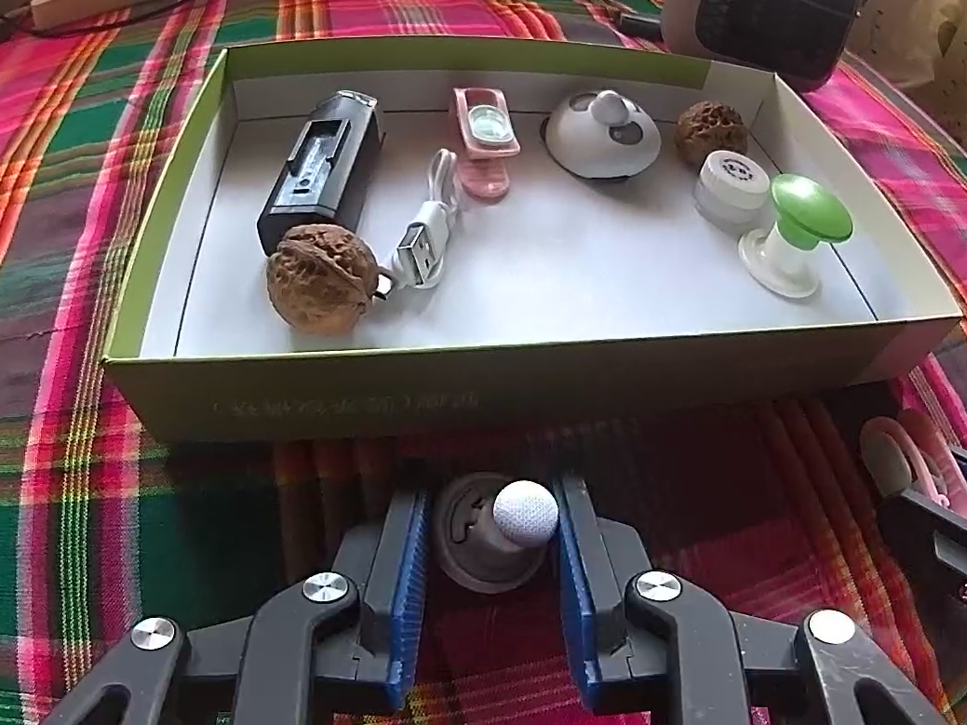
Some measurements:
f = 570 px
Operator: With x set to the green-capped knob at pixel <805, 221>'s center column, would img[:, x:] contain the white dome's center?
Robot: no
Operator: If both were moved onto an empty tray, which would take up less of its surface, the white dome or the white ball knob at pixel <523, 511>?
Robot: the white ball knob
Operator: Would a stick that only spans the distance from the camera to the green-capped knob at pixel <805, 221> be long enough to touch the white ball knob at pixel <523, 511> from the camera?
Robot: yes
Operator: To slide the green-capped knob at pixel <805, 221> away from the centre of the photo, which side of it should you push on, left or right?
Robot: left
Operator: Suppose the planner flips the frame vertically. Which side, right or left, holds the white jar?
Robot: right
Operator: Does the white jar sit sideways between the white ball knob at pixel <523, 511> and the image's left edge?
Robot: no
